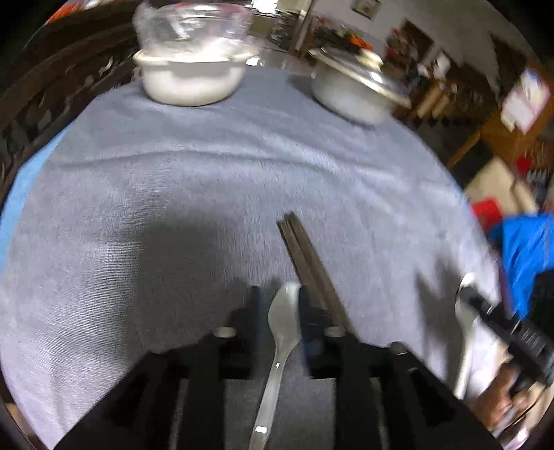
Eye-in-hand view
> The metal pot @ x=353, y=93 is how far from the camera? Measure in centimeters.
28.5
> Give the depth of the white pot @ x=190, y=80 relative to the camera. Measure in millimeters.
194
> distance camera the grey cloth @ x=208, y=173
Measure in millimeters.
175
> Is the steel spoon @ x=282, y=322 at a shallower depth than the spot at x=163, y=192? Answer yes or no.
yes
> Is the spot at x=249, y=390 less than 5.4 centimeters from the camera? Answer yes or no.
no
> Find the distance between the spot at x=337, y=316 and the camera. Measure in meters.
0.144
